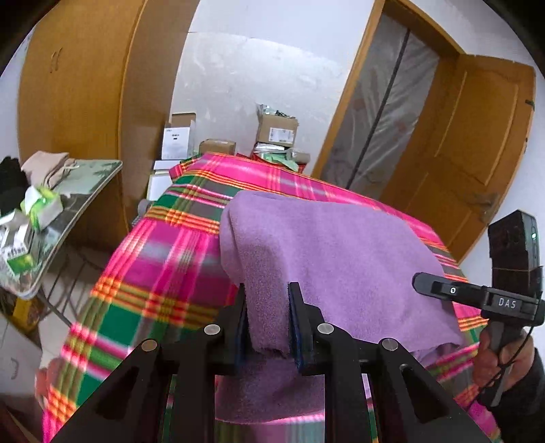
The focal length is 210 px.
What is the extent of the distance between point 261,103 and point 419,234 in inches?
40.32

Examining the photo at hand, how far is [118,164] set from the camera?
57.5cm

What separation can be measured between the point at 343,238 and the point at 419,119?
191.7 centimetres

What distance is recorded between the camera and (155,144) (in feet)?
3.095

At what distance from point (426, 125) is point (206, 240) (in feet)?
6.102

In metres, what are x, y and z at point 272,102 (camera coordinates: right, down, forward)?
(0.006, -0.743, 1.019)

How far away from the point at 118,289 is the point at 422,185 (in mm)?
1713

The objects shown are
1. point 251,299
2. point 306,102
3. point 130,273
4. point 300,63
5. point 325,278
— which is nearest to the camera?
point 251,299

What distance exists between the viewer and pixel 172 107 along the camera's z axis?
3.186ft

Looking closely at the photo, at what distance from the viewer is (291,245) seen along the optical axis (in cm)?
14.8

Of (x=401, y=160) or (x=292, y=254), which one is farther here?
(x=401, y=160)

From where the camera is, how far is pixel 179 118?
0.990m

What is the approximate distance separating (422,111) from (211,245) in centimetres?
198.9

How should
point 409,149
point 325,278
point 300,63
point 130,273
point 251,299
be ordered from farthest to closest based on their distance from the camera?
point 409,149 → point 300,63 → point 130,273 → point 325,278 → point 251,299

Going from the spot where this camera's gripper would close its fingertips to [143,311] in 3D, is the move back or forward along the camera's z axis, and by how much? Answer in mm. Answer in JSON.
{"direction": "forward", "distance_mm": 33}

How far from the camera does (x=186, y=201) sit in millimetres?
306

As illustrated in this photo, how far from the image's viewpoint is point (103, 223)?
0.778 metres

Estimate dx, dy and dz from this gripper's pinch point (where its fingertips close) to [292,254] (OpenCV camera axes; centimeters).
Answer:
(1.4, -2.1, 1.3)

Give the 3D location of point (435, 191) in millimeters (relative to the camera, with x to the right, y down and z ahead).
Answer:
(1122, -300, 1099)

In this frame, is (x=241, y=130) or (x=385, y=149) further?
(x=385, y=149)

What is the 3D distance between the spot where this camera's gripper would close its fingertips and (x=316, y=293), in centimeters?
3.0

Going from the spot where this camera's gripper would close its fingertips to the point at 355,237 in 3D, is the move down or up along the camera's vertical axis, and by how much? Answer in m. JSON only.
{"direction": "up", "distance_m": 0.033}

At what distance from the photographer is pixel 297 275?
0.441 ft

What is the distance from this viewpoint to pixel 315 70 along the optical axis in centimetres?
89.8

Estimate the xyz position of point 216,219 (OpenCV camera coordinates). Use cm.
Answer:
(-8.0, -2.2, 29.6)

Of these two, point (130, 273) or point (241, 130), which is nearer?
point (130, 273)

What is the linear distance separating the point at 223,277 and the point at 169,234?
0.304 feet
